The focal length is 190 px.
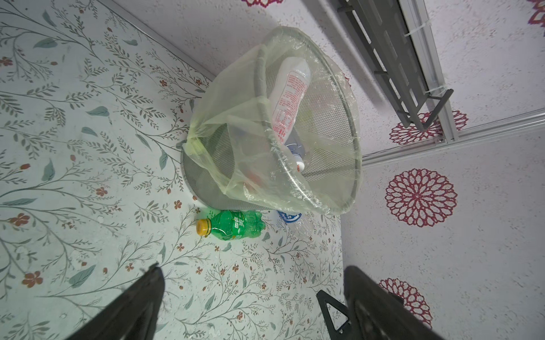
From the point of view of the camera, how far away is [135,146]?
0.360 metres

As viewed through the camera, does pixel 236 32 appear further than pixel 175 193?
Yes

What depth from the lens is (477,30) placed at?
38.3 centimetres

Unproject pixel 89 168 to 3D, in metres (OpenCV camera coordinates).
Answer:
(-0.276, 0.000, 0.311)

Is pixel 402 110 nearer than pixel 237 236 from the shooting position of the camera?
No

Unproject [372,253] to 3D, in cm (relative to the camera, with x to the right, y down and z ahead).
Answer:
(44.8, 31.4, 75.1)

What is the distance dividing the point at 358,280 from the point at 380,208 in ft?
2.740

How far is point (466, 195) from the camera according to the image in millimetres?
612

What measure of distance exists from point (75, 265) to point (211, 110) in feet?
0.949

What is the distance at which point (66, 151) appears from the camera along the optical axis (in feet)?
0.972

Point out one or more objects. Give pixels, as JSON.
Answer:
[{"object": "yellowish bag", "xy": [224, 140]}]

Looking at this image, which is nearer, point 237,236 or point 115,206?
point 115,206

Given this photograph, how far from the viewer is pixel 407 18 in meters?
0.357

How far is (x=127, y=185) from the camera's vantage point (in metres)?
0.338

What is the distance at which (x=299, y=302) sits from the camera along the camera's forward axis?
1.793 ft

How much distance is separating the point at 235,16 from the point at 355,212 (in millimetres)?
817

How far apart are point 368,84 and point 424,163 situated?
418 millimetres

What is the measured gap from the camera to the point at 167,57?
44.0cm
